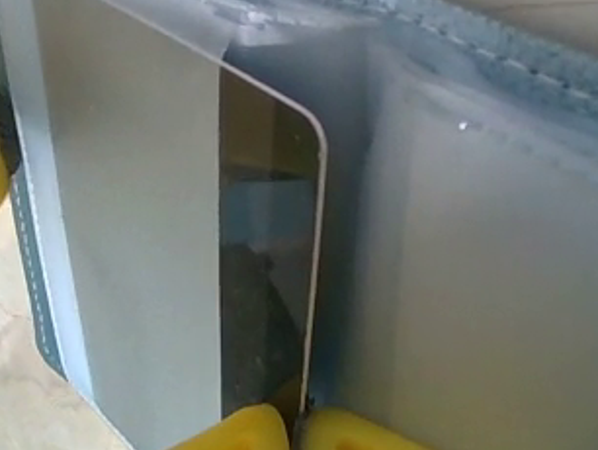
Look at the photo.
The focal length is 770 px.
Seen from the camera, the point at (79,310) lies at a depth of 5.1 inches.
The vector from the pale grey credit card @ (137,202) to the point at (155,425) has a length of 1.7 inches.
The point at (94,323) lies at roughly 4.9 inches from the camera.
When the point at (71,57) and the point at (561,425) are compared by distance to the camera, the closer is the point at (561,425).
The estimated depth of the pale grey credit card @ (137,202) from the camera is 3.9 inches.
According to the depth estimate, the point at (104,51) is 3.6 inches from the camera.
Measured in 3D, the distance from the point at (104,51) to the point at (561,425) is 2.5 inches.
